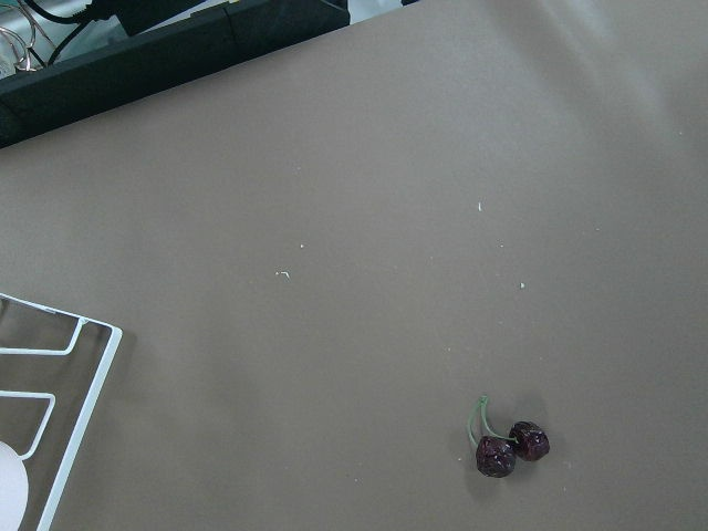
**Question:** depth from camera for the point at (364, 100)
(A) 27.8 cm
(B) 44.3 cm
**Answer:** B

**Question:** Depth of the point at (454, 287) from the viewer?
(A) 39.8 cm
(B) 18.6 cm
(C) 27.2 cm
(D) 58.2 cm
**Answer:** A

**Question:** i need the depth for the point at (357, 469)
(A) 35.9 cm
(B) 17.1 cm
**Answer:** A

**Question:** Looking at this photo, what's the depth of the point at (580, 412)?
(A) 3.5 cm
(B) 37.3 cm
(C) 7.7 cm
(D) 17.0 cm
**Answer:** B

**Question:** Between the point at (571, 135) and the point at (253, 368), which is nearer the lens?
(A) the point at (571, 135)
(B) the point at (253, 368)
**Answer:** B

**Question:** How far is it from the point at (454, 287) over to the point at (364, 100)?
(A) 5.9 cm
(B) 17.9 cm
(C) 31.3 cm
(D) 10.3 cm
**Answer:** B

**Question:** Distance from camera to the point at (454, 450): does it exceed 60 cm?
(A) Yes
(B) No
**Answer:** B

